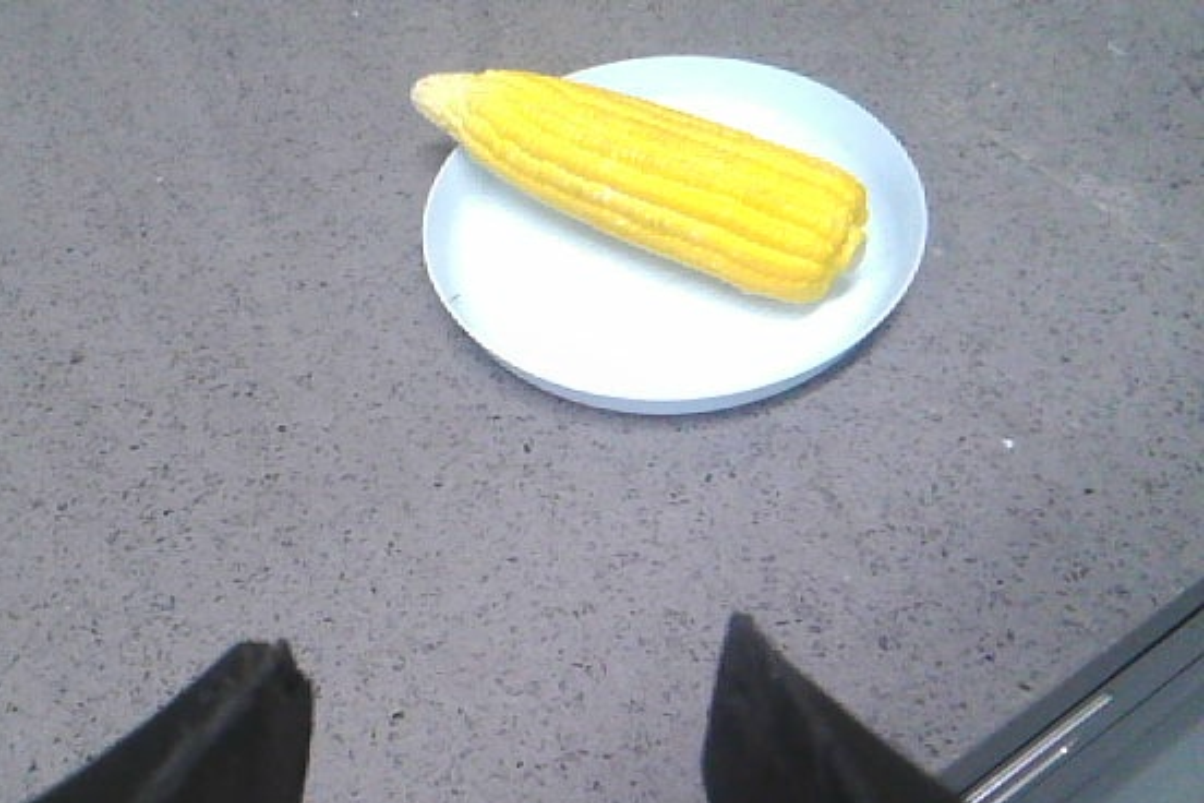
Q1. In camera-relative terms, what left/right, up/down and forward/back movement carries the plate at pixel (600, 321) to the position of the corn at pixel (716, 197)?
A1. Right by 3.7 centimeters; up by 3.9 centimeters; back by 2.3 centimeters.

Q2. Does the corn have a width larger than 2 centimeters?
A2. Yes.

